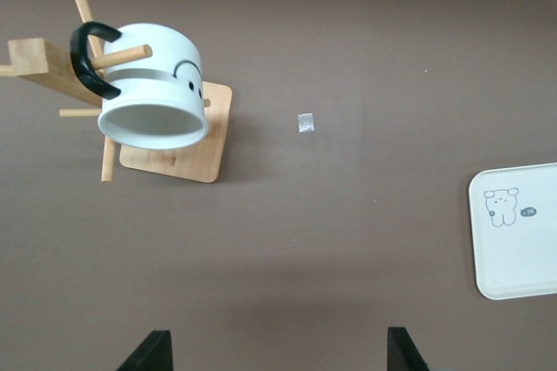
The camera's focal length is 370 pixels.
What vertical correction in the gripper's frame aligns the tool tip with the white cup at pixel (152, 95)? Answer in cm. 13.4 centimeters up.
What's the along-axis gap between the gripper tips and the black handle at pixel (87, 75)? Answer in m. 0.129 meters.
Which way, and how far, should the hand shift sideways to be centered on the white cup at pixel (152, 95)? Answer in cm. 11.5 centimeters to the left.
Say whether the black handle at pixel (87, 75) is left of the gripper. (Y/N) Y.
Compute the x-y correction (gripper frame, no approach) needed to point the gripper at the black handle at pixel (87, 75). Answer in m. 0.158 meters to the left, 0.146 meters up.
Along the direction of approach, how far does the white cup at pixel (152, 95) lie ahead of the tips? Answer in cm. 14.5 centimeters.
